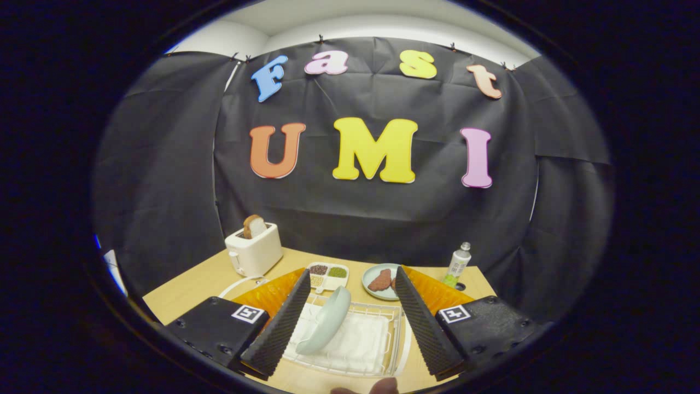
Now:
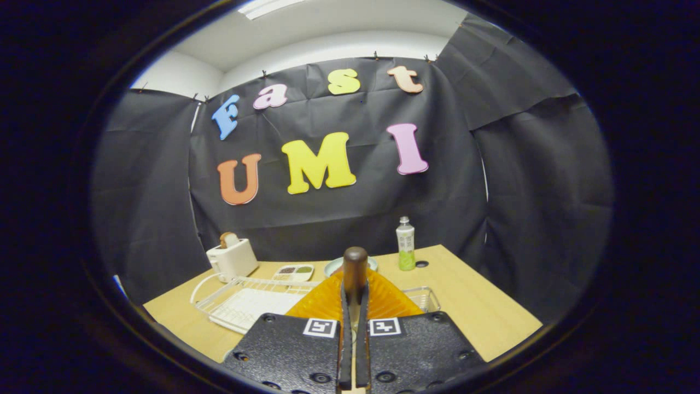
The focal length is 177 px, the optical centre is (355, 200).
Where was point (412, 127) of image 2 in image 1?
[487, 136]
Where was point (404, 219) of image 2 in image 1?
[466, 245]
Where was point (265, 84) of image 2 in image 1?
[321, 49]
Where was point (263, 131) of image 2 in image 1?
[313, 99]
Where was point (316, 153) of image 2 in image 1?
[375, 138]
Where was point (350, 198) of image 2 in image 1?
[403, 197]
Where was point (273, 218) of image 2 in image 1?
[308, 203]
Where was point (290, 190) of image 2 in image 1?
[335, 174]
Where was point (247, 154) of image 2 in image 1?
[289, 122]
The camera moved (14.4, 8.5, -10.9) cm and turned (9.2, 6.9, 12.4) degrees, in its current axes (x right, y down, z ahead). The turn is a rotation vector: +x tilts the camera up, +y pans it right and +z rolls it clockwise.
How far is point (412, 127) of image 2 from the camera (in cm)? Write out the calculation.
In image 1: (487, 136)
Lens distortion: too large to triangulate
Depth by eye ≈ 81.2 cm
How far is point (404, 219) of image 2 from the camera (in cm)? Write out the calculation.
In image 1: (466, 245)
Lens distortion: too large to triangulate
Depth by eye ≈ 57.3 cm
